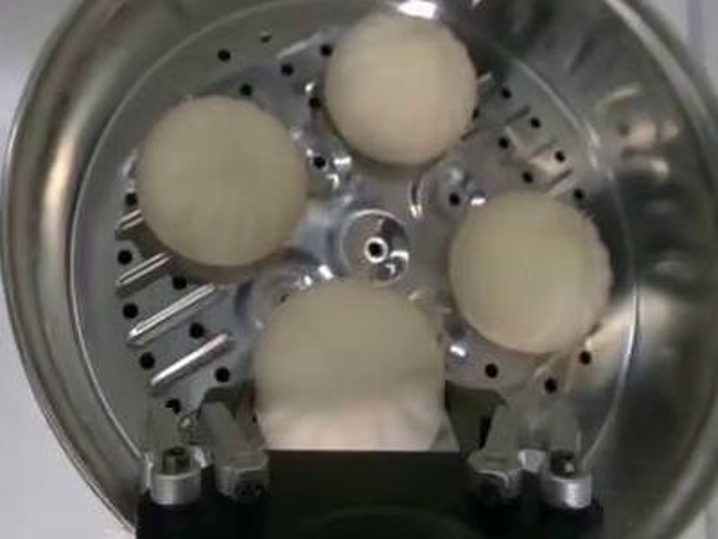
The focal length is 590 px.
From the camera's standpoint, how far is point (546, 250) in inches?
10.13

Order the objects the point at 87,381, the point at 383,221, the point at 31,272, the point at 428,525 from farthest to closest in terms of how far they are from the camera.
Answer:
the point at 383,221
the point at 87,381
the point at 31,272
the point at 428,525

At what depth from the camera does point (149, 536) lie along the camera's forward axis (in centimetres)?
13.0

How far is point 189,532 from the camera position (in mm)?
130

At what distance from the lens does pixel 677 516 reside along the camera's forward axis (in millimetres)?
217

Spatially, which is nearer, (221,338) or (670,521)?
(670,521)

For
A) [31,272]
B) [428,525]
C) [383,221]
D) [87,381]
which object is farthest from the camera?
[383,221]

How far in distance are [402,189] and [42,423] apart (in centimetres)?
27.3

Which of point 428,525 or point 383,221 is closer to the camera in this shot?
point 428,525

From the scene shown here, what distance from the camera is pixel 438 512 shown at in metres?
0.143

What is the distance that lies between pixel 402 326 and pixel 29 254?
141 millimetres

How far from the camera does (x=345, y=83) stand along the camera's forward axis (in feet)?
0.873

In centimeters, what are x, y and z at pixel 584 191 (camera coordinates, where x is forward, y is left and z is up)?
(29.7, -11.1, 3.9)

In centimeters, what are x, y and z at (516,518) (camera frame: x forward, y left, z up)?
(14.5, -3.7, -6.0)

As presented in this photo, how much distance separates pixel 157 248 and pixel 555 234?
175mm

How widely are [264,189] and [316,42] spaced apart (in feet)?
0.341

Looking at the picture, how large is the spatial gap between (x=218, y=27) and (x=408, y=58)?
96mm

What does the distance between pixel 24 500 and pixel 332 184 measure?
27.5cm

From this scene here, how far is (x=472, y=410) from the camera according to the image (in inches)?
7.97

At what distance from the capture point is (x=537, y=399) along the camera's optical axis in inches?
11.35

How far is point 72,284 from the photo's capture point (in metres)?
0.227

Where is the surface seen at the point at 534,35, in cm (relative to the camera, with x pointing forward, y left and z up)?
(29.4, -8.6, 11.7)
